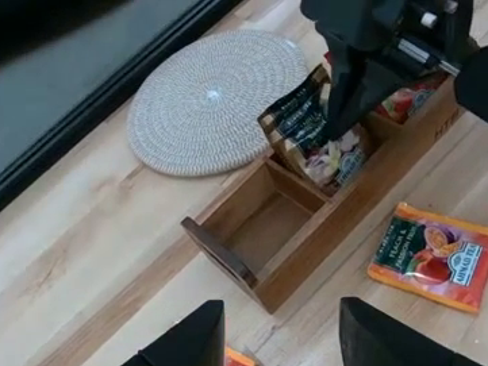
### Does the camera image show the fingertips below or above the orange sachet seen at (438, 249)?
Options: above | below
below

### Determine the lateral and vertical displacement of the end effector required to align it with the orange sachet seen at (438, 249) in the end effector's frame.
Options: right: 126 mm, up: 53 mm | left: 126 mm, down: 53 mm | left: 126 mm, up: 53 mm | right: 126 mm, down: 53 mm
right: 126 mm, down: 53 mm

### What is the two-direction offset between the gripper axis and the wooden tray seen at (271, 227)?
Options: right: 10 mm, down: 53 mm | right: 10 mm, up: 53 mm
right: 10 mm, down: 53 mm

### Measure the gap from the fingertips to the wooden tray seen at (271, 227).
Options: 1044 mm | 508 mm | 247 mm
247 mm

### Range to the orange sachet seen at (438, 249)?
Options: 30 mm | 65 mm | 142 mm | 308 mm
308 mm

